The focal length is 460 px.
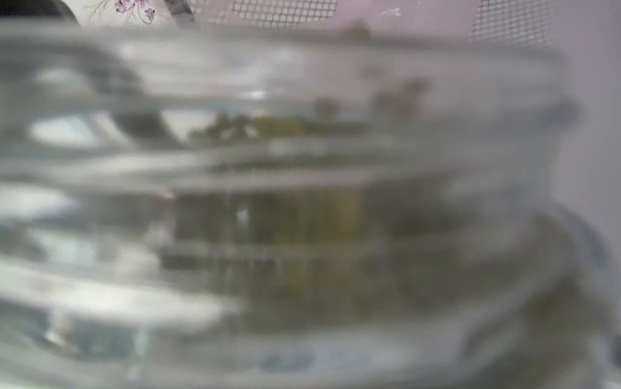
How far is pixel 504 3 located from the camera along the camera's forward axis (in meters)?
0.234

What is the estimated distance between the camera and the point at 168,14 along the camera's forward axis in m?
0.188

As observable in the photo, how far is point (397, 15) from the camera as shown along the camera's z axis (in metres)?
0.216

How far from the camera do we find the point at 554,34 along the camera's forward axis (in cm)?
22.3

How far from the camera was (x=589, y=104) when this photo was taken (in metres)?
0.191

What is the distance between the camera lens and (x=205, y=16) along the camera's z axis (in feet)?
0.634

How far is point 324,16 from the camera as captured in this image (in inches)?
8.44
